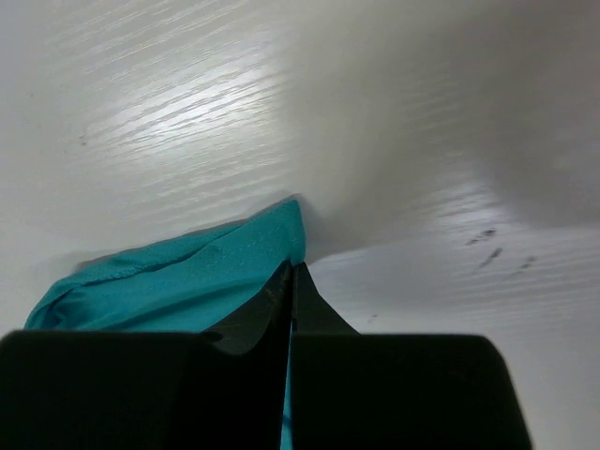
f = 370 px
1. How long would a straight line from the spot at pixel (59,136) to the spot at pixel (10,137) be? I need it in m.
approximately 0.020 metres
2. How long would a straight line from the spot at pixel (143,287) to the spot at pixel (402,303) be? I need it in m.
approximately 0.116 metres
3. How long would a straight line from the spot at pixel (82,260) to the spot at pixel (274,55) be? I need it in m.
approximately 0.125 metres
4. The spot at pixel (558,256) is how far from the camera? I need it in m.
approximately 0.142 metres
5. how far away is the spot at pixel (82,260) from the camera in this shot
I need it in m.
approximately 0.165 metres
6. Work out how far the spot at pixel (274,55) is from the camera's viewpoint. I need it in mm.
approximately 117 millimetres
